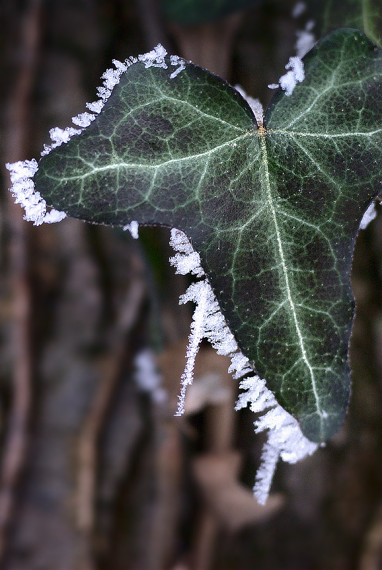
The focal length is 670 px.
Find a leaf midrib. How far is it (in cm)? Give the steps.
Location: (284, 272)
Endpoints: (259, 137), (322, 431)
Span in pixels = √((322 − 259)² + (431 − 137)²) = 301 px
Physical span ≈ 3.5 cm
Distance from the camera = focal length × physical span / span in pixels = 670 × 3.5 / 301 = 7.8 cm
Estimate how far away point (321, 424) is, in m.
0.07
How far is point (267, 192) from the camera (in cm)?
7.8
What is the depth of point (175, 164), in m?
0.08
